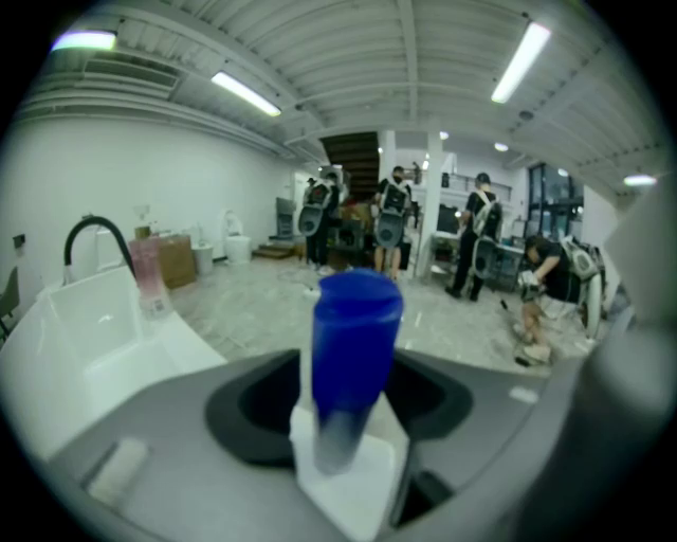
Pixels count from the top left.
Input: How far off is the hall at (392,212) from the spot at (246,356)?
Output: 2.01 meters
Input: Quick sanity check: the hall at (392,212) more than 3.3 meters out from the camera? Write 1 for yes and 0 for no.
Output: 0
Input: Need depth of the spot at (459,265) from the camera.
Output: 1.74 meters
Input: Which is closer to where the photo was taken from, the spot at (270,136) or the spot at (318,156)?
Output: the spot at (270,136)
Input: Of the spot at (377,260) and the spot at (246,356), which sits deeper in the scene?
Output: the spot at (377,260)
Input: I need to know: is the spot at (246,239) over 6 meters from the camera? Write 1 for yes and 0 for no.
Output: 0
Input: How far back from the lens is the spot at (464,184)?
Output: 6.38 meters
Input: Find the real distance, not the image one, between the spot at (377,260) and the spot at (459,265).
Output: 1.10 meters
